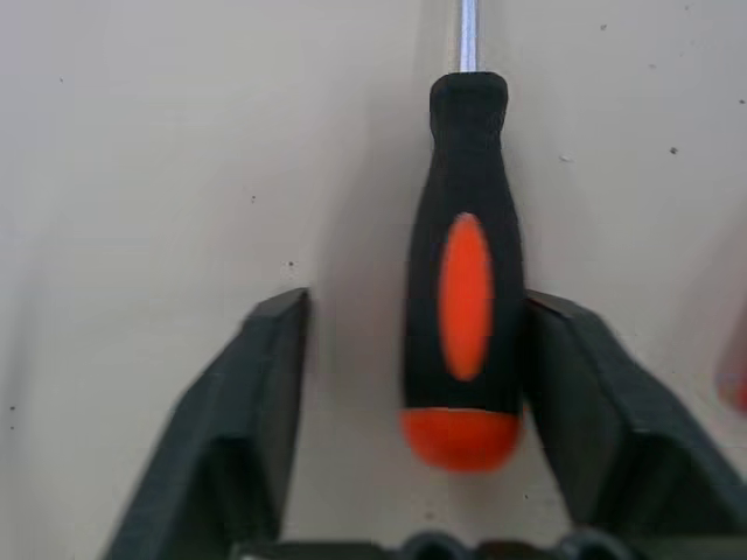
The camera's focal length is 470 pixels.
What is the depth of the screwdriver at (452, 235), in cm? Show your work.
True size ~ 2.2 cm
Opposite edges: (412, 234), (519, 237)
Size in the image = sqrt((519 - 412)**2 + (237 - 234)**2) = 107 px
Distance = focal length * true size / size in the image = 470 * 2.2 / 107 = 9.7 cm
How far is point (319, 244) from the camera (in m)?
0.105
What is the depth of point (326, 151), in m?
0.111
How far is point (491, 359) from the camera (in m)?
0.086
